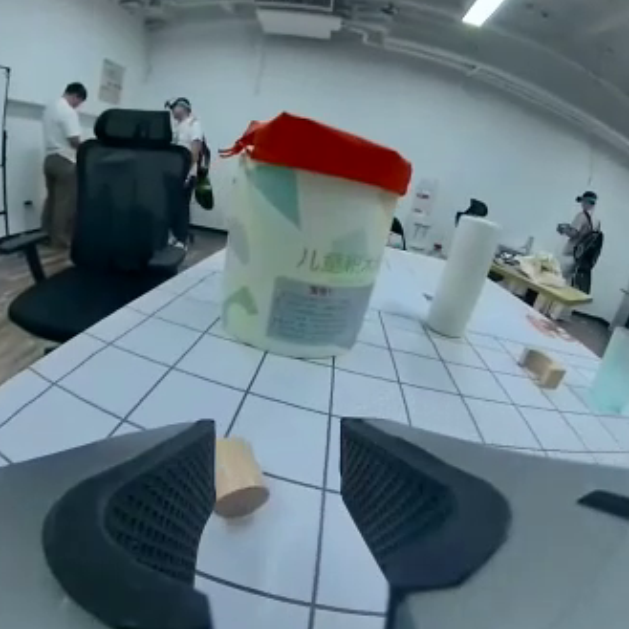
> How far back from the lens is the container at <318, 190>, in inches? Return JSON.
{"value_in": 9.0}
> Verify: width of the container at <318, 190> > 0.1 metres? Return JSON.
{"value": true}
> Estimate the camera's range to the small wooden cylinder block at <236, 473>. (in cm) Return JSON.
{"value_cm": 12.7}
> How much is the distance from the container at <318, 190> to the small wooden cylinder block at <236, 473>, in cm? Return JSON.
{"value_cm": 20.5}
